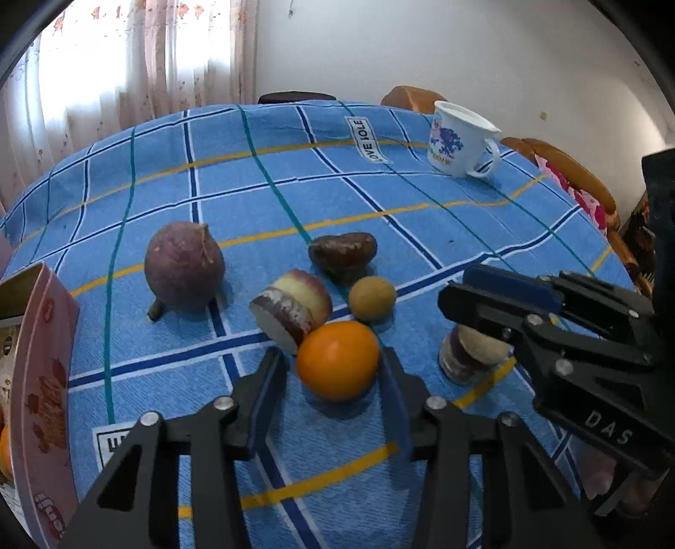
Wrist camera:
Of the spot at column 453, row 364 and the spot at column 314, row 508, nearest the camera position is the spot at column 314, row 508.
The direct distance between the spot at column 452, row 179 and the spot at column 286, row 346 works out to 32 cm.
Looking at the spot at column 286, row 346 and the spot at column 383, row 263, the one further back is the spot at column 383, row 263.
